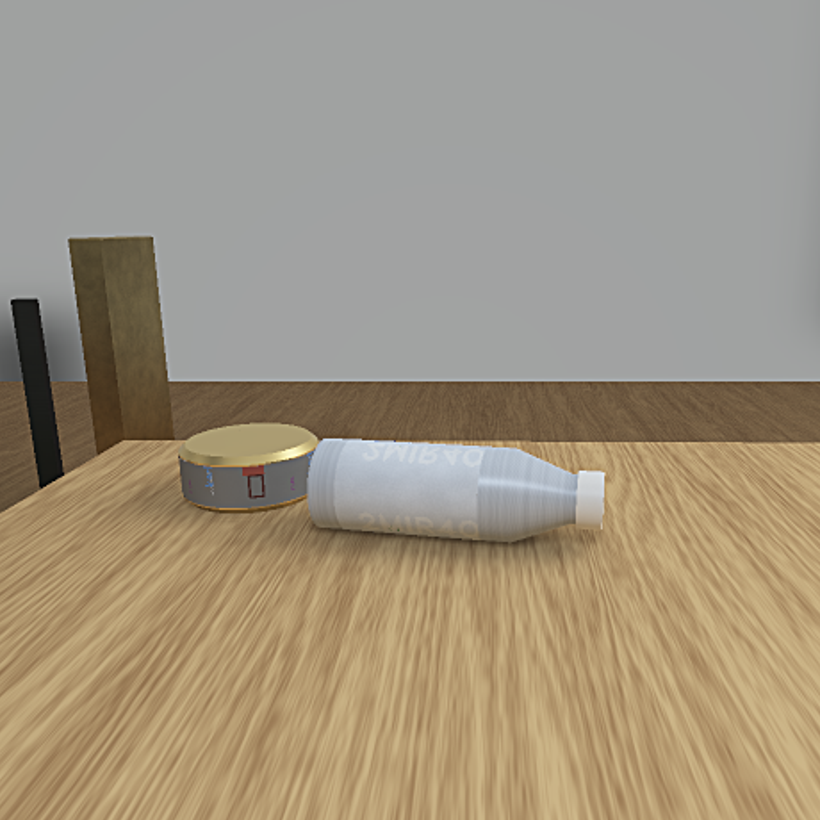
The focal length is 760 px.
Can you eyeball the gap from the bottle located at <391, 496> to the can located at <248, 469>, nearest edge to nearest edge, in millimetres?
26
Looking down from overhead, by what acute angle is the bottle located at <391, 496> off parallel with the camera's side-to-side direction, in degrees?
15
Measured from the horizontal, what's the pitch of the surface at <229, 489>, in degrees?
90
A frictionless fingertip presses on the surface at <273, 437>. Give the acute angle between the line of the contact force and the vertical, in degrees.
0
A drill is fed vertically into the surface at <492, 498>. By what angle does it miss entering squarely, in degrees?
75
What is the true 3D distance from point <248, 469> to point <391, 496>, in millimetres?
98
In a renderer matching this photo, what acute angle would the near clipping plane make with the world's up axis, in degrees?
14
